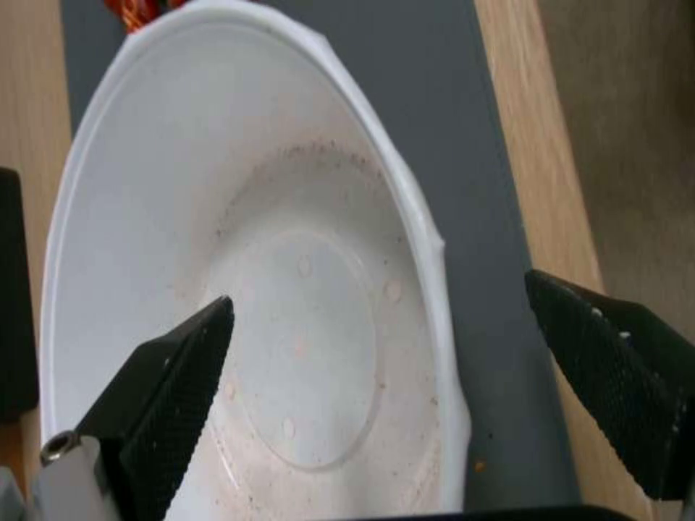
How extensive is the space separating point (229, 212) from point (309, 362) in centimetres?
10.1

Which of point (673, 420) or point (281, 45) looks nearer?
point (673, 420)

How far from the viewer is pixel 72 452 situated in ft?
0.201

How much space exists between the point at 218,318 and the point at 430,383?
0.436ft

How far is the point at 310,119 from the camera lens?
20.6 centimetres

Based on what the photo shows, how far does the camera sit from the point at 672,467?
0.213ft

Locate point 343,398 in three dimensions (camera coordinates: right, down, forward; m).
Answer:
(-0.003, 0.065, 0.223)

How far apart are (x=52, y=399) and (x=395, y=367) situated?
19.9 centimetres

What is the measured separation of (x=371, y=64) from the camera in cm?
20.9

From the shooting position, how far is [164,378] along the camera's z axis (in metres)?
0.077

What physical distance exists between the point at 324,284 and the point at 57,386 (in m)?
0.162

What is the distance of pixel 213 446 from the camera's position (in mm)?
279

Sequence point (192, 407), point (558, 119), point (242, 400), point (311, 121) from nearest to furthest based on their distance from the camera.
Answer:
point (192, 407) < point (558, 119) < point (311, 121) < point (242, 400)

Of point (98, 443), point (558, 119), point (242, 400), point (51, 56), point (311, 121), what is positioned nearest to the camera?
point (98, 443)

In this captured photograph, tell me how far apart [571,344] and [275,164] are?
0.639ft

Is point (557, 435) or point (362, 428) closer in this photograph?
point (557, 435)

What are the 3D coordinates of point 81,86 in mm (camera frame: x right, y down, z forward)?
(-280, -138, 365)

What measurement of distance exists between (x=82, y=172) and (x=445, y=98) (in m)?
0.204

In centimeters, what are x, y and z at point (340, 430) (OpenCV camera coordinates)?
(-0.5, 8.1, 22.4)

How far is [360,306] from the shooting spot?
21.6 centimetres

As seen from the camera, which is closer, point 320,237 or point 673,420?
point 673,420

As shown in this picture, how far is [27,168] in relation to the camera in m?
0.430

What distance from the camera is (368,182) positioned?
21.1cm
